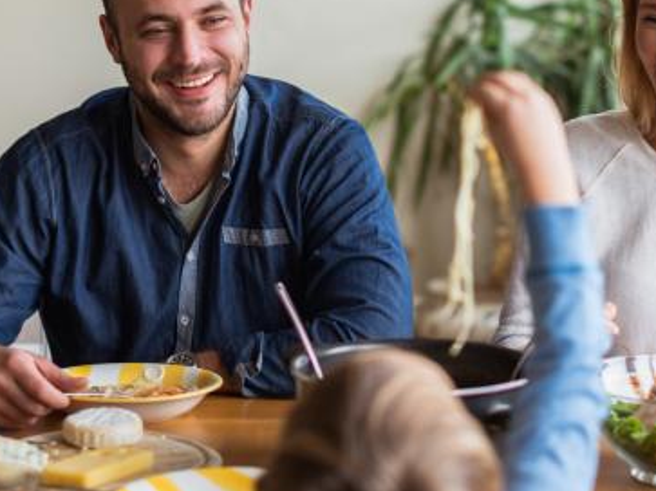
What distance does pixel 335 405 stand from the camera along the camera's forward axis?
1.03m

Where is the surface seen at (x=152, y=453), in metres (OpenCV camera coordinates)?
(-0.19, 0.23, 1.74)

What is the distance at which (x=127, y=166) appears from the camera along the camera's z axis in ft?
8.13

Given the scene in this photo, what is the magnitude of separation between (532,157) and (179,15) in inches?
51.1

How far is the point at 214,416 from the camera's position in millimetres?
1991

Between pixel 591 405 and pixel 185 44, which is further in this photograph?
pixel 185 44

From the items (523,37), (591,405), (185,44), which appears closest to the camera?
(591,405)

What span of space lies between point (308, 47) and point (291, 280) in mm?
3037

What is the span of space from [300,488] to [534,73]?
4.32m

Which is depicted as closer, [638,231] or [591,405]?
[591,405]

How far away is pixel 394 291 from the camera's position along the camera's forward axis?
2408 mm

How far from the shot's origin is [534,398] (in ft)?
4.06

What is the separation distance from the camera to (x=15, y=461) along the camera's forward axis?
5.35ft

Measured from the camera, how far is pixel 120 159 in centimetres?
248

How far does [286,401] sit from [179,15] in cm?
68

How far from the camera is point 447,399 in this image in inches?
41.5

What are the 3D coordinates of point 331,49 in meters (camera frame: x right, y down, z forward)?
(0.01, -0.68, 5.44)

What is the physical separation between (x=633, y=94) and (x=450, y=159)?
2.96 meters

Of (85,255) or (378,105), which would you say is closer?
(85,255)

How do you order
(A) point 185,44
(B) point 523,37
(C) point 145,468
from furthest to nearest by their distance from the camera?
1. (B) point 523,37
2. (A) point 185,44
3. (C) point 145,468

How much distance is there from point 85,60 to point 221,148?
3072 mm

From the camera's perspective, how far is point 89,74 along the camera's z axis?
5.50 m

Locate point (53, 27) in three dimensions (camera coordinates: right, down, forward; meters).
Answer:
(-0.94, -0.75, 5.47)
